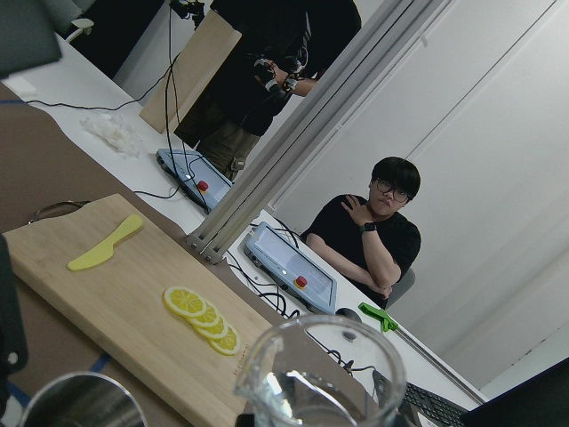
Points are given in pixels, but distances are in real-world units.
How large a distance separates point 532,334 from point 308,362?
2393 mm

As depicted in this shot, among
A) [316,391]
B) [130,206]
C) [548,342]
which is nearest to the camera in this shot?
[316,391]

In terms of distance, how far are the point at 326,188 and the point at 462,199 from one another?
2.718ft

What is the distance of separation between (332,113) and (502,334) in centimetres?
212.4

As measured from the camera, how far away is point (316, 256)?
139.7cm

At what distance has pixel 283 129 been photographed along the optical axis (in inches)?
24.62

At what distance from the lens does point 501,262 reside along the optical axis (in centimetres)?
257.1

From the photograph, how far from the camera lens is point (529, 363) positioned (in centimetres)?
201.0

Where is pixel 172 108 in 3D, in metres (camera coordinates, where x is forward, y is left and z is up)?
(1.282, 0.351, 0.322)

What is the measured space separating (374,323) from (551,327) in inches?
51.11

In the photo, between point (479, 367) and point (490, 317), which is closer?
point (479, 367)

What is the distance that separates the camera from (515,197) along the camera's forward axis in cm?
245.6

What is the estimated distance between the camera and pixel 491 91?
2.324m

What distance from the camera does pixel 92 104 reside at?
3.743ft

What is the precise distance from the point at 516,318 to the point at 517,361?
0.261m

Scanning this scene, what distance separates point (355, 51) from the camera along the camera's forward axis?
58.5 cm

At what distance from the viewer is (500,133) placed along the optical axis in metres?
2.377

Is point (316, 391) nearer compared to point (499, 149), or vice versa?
point (316, 391)

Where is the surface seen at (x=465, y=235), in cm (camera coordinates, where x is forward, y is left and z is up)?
(255.8, -111.9, -14.4)

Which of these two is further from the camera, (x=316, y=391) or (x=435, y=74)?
(x=435, y=74)

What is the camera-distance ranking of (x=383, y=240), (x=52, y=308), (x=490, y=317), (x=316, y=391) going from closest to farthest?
(x=316, y=391)
(x=52, y=308)
(x=383, y=240)
(x=490, y=317)

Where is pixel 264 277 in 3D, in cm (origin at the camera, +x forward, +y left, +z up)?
(103.4, 5.3, -16.6)

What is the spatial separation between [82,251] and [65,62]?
0.982 m
